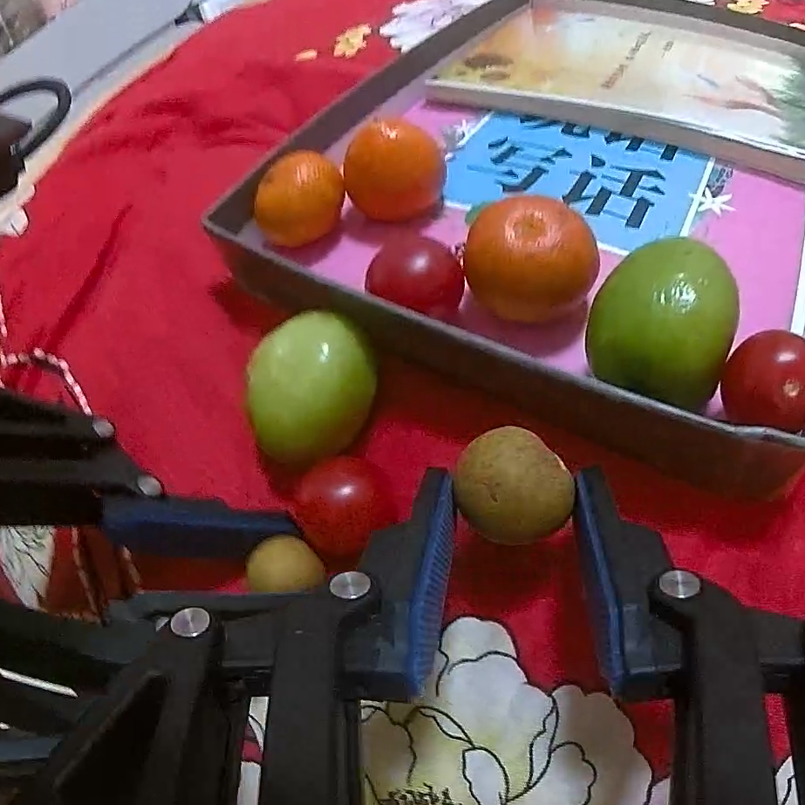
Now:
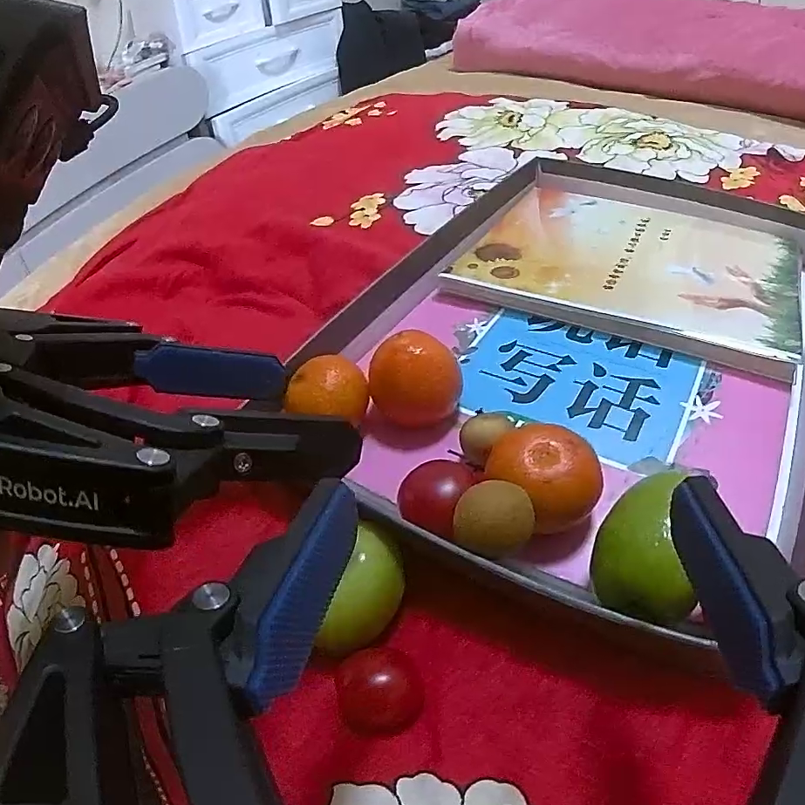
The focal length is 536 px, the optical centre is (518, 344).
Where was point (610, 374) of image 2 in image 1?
[609, 165]
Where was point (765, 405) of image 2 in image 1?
[781, 203]
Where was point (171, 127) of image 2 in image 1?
[158, 17]
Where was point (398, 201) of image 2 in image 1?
[384, 30]
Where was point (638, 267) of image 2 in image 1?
[639, 71]
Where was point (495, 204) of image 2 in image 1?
[486, 20]
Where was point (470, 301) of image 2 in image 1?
[457, 105]
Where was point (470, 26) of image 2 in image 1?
out of view
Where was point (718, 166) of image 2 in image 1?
out of view
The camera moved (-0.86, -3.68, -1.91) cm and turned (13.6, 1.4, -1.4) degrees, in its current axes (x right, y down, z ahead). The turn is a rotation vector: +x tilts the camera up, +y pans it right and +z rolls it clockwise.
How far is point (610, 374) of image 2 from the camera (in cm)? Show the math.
Match in image 1: (609, 165)
Lens distortion: too large to triangulate
Depth ~ 25.3 cm
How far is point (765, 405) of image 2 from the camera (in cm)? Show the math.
Match in image 1: (781, 203)
Lens distortion: too large to triangulate
Depth ~ 23.5 cm
